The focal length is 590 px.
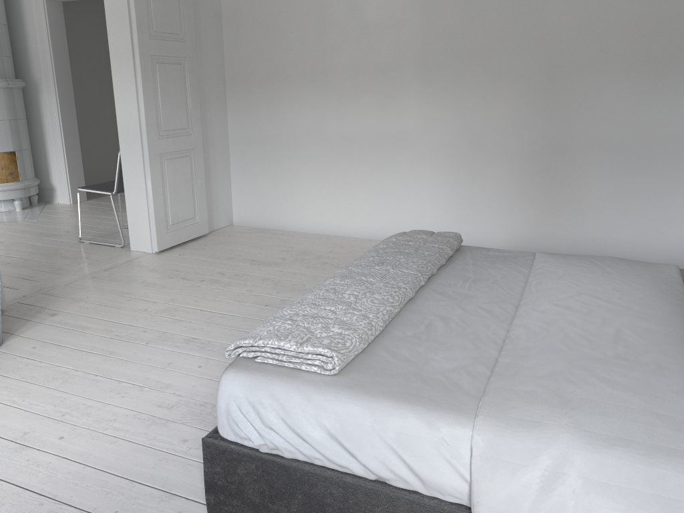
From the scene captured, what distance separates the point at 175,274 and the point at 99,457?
7.04 ft

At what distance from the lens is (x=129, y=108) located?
4405 mm

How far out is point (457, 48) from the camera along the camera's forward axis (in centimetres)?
444

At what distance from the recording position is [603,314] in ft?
5.79

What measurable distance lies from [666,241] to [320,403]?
361 centimetres

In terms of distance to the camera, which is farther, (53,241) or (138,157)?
(53,241)

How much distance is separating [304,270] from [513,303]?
2.35 meters

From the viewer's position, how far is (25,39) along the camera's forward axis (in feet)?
20.6

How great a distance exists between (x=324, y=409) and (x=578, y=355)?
0.68 meters

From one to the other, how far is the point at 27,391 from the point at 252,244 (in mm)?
2537

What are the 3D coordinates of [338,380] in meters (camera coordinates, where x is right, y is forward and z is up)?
(-0.01, 1.55, -0.33)

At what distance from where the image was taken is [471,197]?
4680 mm

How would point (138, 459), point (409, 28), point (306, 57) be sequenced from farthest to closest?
point (306, 57) → point (409, 28) → point (138, 459)

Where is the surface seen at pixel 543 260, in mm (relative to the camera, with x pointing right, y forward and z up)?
(822, 2417, -26)

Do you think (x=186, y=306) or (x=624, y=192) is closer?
(x=186, y=306)

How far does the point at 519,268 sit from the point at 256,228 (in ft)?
11.2

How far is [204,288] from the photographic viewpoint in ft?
12.7

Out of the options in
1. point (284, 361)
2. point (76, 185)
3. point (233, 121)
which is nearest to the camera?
point (284, 361)

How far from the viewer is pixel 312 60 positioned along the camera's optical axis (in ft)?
16.2

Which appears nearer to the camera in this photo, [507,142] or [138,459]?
[138,459]

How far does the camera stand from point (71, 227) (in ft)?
18.2

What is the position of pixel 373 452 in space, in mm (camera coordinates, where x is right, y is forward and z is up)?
(77, 1446, -484)

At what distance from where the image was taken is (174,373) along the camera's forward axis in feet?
8.96
